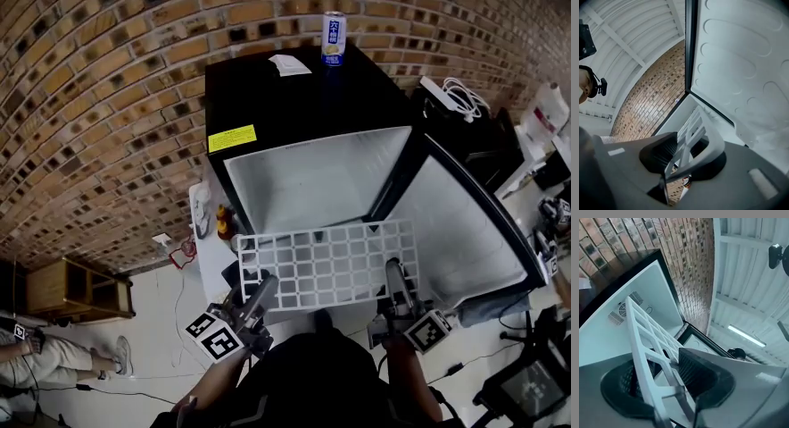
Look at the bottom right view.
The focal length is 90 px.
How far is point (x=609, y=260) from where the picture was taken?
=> approximately 306 millimetres
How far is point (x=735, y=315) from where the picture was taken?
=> approximately 2814 millimetres
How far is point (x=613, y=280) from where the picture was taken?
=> approximately 147 millimetres
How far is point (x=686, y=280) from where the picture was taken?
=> approximately 959 millimetres
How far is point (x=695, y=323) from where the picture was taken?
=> approximately 2000 millimetres
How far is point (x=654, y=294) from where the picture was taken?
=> approximately 390 millimetres
